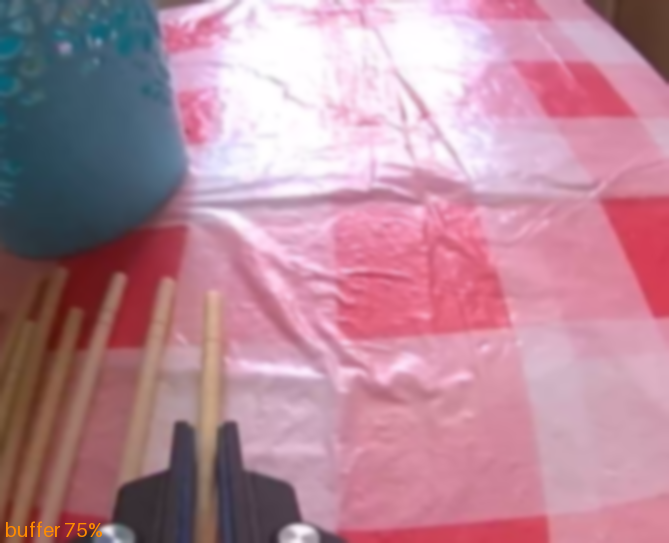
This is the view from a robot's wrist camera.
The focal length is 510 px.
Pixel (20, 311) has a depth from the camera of 6.5 in.
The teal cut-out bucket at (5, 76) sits 4.8 in from the camera.
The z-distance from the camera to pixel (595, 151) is 8.1 in.
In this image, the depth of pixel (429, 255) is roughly 6.8 in.
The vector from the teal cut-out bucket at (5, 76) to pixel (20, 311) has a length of 3.6 in.
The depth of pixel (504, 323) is 6.0 in.
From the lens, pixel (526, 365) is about 5.6 in away.
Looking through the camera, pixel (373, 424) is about 5.3 in away.
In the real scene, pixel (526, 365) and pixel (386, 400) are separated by 1.7 in, point to point.
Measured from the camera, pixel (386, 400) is 5.5 in away.
